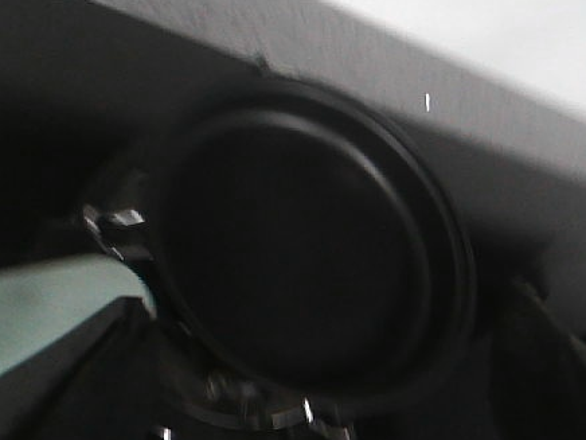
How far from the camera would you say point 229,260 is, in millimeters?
About 293 mm from the camera.

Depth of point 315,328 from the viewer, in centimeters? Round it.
Roughly 30 cm from the viewpoint.

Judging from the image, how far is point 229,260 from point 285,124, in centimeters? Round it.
My estimate is 8 cm.

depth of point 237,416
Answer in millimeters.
Estimated at 308 mm.

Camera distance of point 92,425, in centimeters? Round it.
I'd estimate 9 cm.

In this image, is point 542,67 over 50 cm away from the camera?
Yes.

